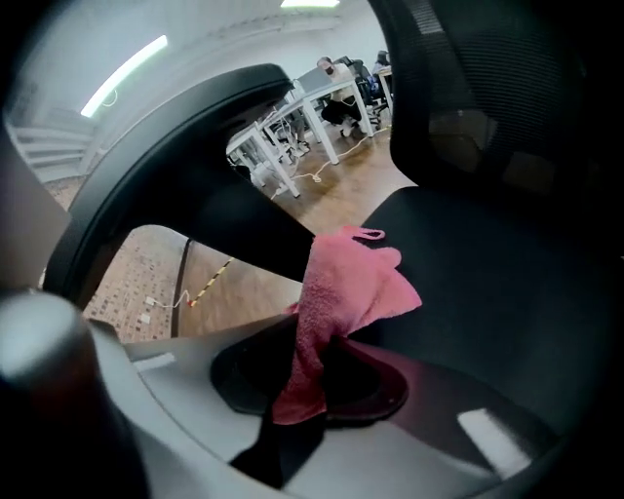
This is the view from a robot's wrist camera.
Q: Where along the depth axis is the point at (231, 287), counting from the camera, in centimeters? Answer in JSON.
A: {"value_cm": 105.2}
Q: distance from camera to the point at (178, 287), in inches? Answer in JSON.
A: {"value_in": 62.2}
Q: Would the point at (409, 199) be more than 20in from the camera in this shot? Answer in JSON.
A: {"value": false}
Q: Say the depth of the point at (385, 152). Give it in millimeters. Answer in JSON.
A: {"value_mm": 1232}
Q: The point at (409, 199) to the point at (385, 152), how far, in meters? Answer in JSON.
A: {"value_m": 1.510}
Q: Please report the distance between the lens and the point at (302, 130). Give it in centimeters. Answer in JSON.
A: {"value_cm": 195.0}
